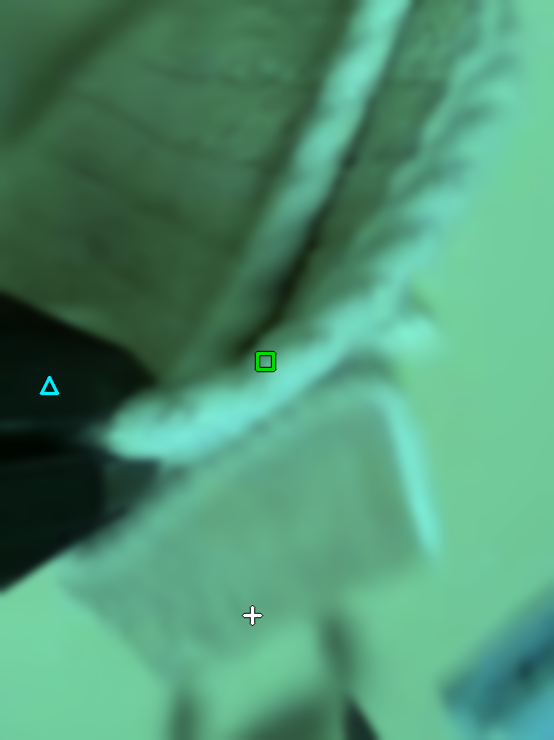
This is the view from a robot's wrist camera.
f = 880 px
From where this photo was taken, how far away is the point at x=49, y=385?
91 mm
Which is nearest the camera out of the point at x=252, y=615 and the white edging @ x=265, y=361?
The white edging @ x=265, y=361
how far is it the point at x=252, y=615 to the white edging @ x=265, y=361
295 mm
